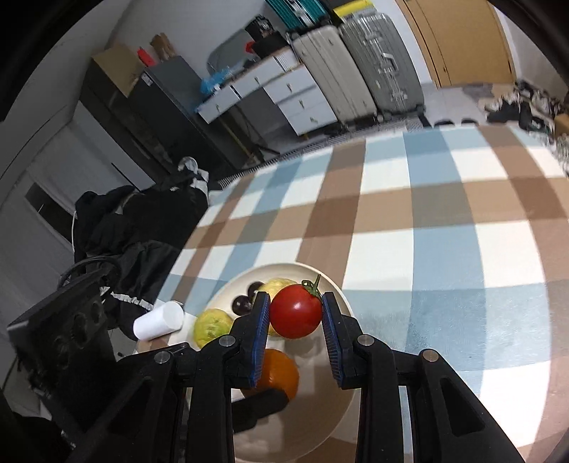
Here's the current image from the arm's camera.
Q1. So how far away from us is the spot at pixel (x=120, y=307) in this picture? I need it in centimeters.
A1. 57 centimeters

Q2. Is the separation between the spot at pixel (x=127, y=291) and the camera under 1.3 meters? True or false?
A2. true

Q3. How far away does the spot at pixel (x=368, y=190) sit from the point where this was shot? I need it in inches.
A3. 10 inches

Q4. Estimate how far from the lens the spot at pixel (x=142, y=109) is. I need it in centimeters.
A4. 144 centimeters

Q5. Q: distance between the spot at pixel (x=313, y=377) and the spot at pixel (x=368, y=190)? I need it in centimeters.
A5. 22 centimeters

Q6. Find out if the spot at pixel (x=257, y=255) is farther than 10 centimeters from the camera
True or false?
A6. true

